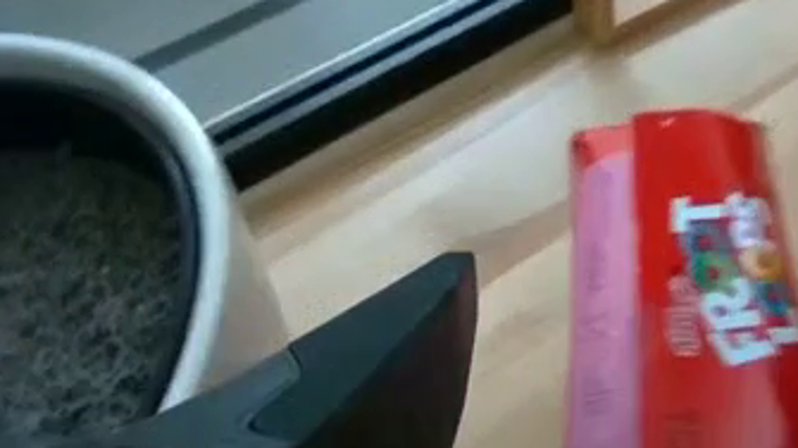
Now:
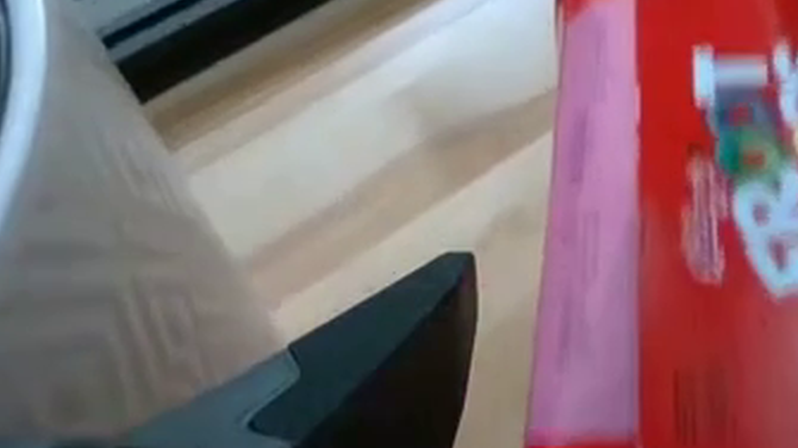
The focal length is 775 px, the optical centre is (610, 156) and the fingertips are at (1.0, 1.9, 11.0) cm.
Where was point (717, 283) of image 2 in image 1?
[692, 360]
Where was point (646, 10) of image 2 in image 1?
[638, 169]
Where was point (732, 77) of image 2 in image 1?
[702, 216]
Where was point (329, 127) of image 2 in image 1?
[357, 241]
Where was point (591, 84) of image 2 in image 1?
[601, 221]
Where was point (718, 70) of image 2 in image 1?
[689, 213]
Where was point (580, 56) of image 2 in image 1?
[591, 199]
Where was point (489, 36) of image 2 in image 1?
[496, 160]
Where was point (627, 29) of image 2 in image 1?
[625, 182]
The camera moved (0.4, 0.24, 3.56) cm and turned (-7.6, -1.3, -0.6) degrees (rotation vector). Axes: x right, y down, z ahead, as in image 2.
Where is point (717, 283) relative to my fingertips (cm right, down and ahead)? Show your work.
In image 1: (692, 360)
Lens distortion: small, but there's too little parallax to triangulate reliably
Depth by eye ≈ 7.7 cm
Right of the camera = (x − centre x) × depth ÷ focal length = (717 − 610) × 7.7 ÷ 775 = 1.1 cm
Down from the camera = (y − centre y) × depth ÷ focal length = (283 − 156) × 7.7 ÷ 775 = 1.3 cm
Offset = (right, down, depth) − fingertips = (1.1, 1.3, 7.7) − (1.0, 1.9, 11.0) = (0.1, -0.6, -3.3) cm
Between the fingers? maybe
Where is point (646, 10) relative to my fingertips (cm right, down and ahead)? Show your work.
In image 1: (638, 169)
Lens distortion: small
Corrected for the turn = (638, 169) rotated by (7.6, 1.3, 0.6) degrees = (656, 66)
Parallax in y = 66 − 10 = 56 px
Pixels from centre = 66 − 156 = -90 px
Depth = (focal length × move down − pixels from centre × move ahead) ÷ parallax = (775 × 0.24 − (-90) × 3.56) ÷ 56 = (186 − (-320.4)) ÷ 56 = 506.4 ÷ 56 = 9.0 cm
Right of the camera = (x − centre x) × depth ÷ focal length = (646 − 610) × 9.0 ÷ 775 = 0.4 cm
Down from the camera = (y − centre y) × depth ÷ focal length = (10 − 156) × 9.0 ÷ 775 = -1.7 cm
Offset = (right, down, depth) − fingertips = (0.4, -1.7, 9.0) − (1.0, 1.9, 11.0) = (-0.6, -3.6, -2.0) cm
Between the fingers? no
